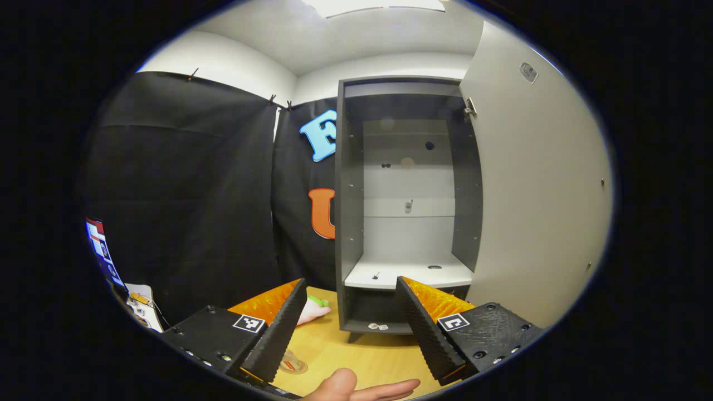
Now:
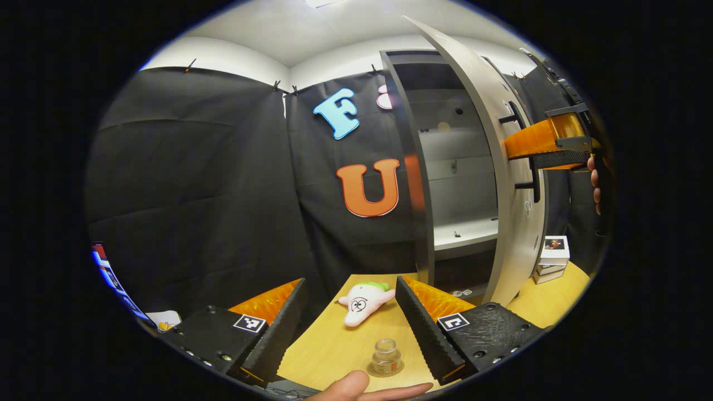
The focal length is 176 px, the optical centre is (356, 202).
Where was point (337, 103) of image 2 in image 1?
[322, 125]
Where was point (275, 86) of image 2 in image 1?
[271, 100]
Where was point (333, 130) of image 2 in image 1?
[313, 151]
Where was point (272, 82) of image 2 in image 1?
[269, 96]
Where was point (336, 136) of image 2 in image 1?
[315, 158]
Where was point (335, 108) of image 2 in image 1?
[319, 130]
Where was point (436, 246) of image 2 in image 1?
[347, 282]
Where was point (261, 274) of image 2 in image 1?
[228, 271]
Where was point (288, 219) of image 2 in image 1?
[260, 228]
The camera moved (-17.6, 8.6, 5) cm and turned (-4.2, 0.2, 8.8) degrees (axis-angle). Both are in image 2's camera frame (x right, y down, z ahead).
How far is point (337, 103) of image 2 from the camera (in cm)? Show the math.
Match in image 1: (322, 125)
Lens distortion: too large to triangulate
Depth by eye ≈ 85.1 cm
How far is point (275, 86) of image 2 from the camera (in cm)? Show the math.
Match in image 1: (271, 100)
Lens distortion: too large to triangulate
Depth by eye ≈ 78.6 cm
